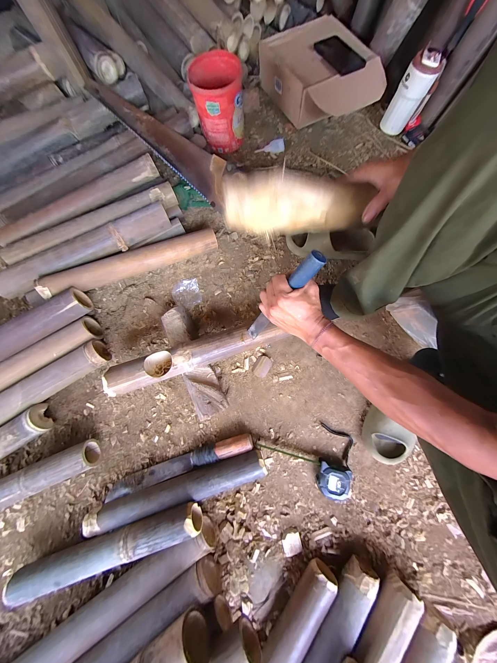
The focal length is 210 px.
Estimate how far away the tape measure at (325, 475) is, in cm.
48.1
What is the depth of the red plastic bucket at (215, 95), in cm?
60.6
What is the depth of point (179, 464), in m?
0.46
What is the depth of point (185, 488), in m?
0.43
